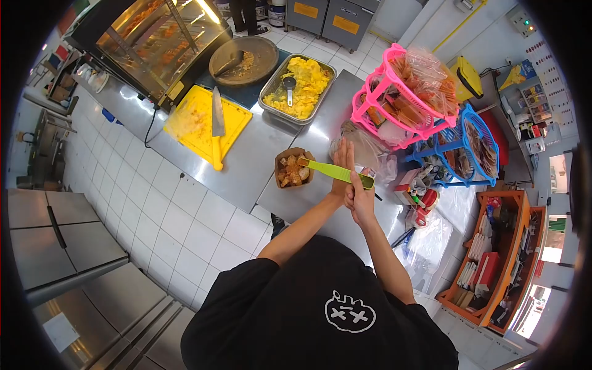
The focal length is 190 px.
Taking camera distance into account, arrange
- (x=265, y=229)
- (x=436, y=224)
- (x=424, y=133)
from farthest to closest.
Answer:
(x=265, y=229), (x=436, y=224), (x=424, y=133)

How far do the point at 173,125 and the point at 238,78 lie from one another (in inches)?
12.88

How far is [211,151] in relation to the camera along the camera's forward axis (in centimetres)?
64.7

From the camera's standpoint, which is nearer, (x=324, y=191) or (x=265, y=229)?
(x=324, y=191)

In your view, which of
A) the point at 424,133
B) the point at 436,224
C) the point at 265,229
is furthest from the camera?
the point at 265,229

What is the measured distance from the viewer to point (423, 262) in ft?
2.223

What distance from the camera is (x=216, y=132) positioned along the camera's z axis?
652 mm

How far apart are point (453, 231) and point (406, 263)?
34.7 cm

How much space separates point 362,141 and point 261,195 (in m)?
0.394

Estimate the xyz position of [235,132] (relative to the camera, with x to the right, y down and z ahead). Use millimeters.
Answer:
(-229, -220, 675)

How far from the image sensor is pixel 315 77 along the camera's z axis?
62.9 cm

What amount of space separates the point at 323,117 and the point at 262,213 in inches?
39.96

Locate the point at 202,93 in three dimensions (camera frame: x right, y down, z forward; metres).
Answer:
(-0.401, -0.416, 0.671)

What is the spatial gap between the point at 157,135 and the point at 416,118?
1.038m

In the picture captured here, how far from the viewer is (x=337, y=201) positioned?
0.524m

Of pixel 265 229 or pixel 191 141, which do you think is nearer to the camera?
pixel 191 141

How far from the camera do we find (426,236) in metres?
0.686

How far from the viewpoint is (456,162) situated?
0.535 metres

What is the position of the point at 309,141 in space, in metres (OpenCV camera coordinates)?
(0.054, -0.189, 0.723)

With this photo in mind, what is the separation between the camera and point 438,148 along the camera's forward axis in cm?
50.8

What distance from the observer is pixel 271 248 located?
0.426 m

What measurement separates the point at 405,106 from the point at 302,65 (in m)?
0.423
